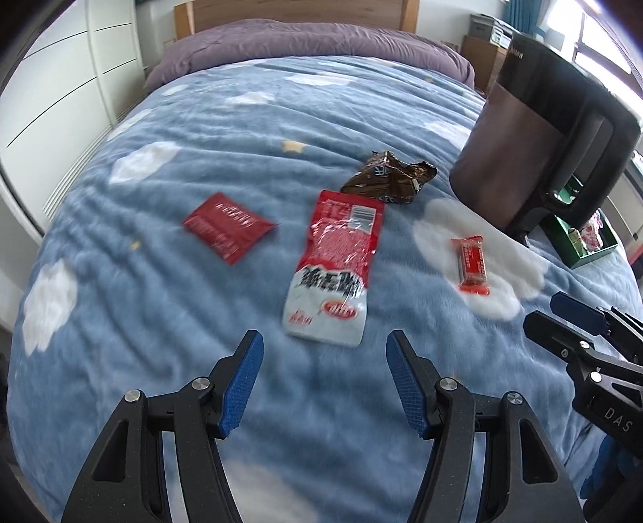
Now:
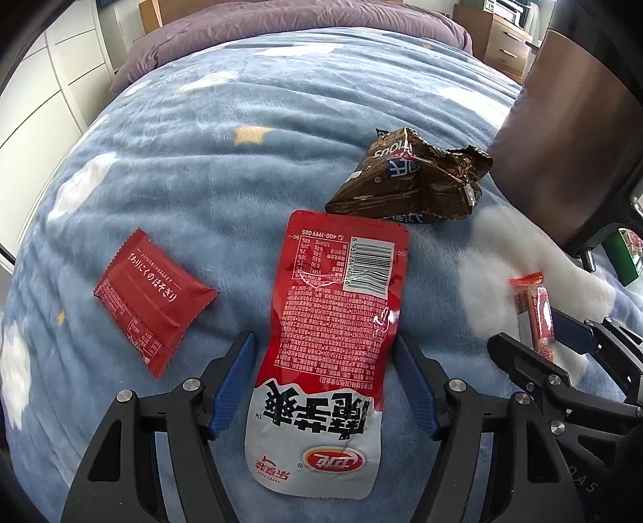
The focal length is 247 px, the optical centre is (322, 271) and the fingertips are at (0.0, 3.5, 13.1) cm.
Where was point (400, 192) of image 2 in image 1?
[381, 184]
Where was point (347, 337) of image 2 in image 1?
[349, 247]
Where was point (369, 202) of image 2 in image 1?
[364, 189]
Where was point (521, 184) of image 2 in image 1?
[470, 187]
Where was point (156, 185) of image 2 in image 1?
[229, 168]
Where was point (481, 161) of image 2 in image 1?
[430, 170]
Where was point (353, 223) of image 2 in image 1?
[354, 198]
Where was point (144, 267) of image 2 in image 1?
[228, 210]
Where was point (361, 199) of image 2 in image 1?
[359, 186]
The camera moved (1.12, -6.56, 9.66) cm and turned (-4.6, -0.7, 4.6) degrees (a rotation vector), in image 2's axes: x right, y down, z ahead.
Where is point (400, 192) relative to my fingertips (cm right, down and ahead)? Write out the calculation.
In image 1: (381, 184)
Lens distortion: too large to triangulate
Estimated depth ≈ 11.5 cm
Right of the camera ≈ 3.9 cm
Down from the camera ≈ -4.0 cm
From the fingertips = (right, down, depth) - fingertips = (3.9, -4.0, 11.5) - (0.0, 3.5, 13.1) = (3.9, -7.5, -1.6) cm
Between the fingers? no
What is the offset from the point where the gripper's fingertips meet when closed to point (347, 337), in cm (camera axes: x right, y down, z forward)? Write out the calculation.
In image 1: (349, 247)
Lens distortion: small
With the camera's turn undone = (349, 247) rotated by (4.6, 0.7, -4.6) degrees = (350, 225)
Shift in y = 225 - 337 = -112 px
Pixels from centre = 225 - 271 = -46 px
Depth = (focal length · move down - pixels from centre · move ahead) / shift = (247 · (-6.56) - (-46) · 9.66) / (-112) = (-1620.32 - (-444.36)) / (-112) = -1175.96 / (-112) = 10.5 cm
Right of the camera = (x - centre x) · depth / focal length = (347 - 322) · 10.5 / 247 = 1.1 cm
Down from the camera = (y - centre y) · depth / focal length = (337 - 271) · 10.5 / 247 = 2.8 cm
From the fingertips = (right, down, depth) - fingertips = (1.1, 2.8, 10.5) - (0.0, 3.5, 13.1) = (1.1, -0.7, -2.6) cm
Between the fingers? maybe
